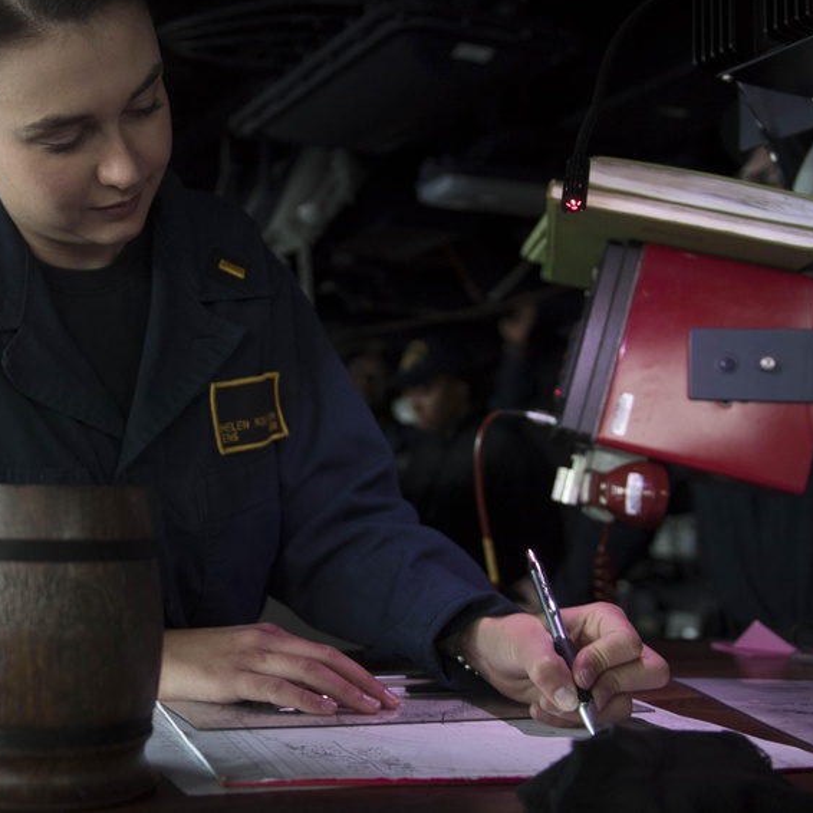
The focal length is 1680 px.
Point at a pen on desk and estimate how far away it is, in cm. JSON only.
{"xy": [560, 638], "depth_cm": 113.2}
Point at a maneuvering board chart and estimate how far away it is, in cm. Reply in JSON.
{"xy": [384, 751], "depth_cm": 102.3}
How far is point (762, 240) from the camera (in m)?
1.536
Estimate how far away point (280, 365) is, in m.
1.492
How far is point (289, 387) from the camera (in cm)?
149.2
